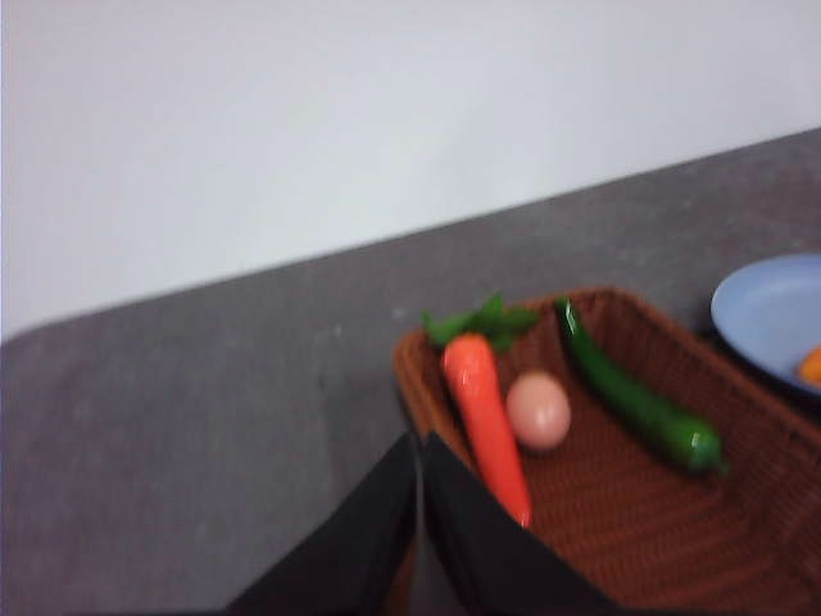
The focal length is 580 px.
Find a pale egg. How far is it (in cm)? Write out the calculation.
Pixel: (538, 408)
Endpoints: (526, 372), (552, 449)
Size in the image = √((552 − 526)² + (449 − 372)²) = 81 px
Physical size ≈ 5.4 cm
Distance from the camera = focal length × physical size / size in the image = 580 × 5.4 / 81 = 38.7 cm
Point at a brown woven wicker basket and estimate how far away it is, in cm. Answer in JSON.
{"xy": [719, 540], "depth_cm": 32.1}
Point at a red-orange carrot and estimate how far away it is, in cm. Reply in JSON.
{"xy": [488, 425], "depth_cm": 37.4}
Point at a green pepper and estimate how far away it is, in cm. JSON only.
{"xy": [635, 408], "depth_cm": 38.3}
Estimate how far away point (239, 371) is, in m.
0.558
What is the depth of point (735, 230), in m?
0.657
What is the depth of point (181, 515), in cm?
41.4
